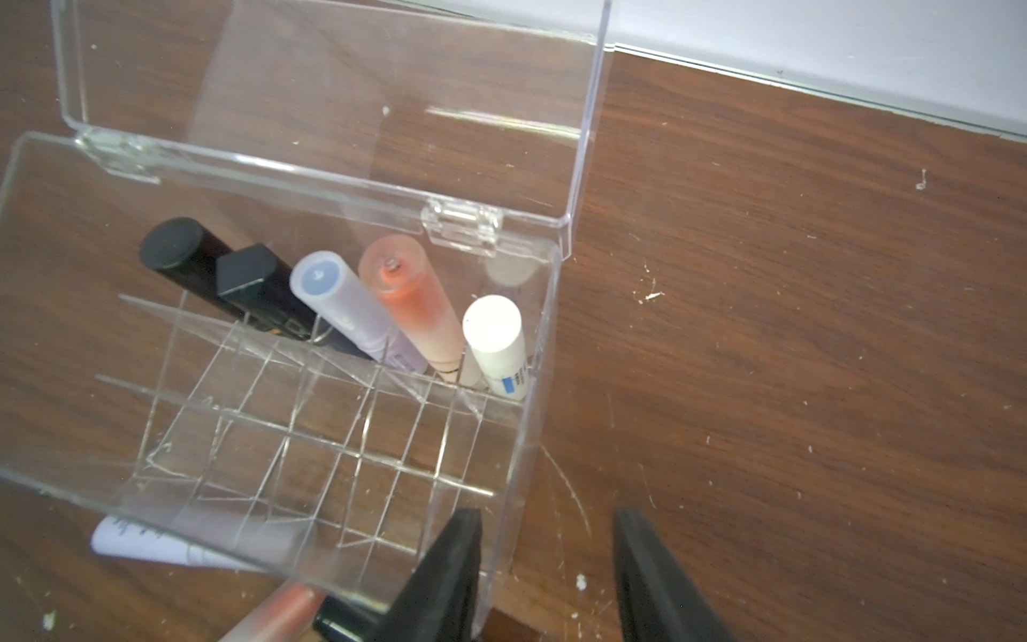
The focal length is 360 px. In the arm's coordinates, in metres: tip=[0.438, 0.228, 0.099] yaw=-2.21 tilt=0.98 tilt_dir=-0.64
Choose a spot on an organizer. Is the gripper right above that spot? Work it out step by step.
Organizer: pixel (187, 389)
Going straight down, the gripper lands at: (530, 530)
Offset right in the image ~ -0.182 m
Offset up in the image ~ 0.058 m
Image right, in the arm's axes = (cos(yaw), sin(yaw)) = (cos(-2.21), sin(-2.21)) = (-0.597, -0.803)
Image up, in the arm's axes = (-sin(yaw), cos(yaw)) = (0.803, -0.597)
Move = offset right * image right + offset up * image up = -0.182 * (-0.597, -0.803) + 0.058 * (0.803, -0.597) = (0.155, 0.112) m
Goal = tip + move = (0.438, 0.228) + (0.155, 0.112) = (0.593, 0.340) m
Distance to move = sqrt(0.155**2 + 0.112**2) = 0.191 m
Lined up (within 0.02 m)? 0.191 >= 0.02, so no
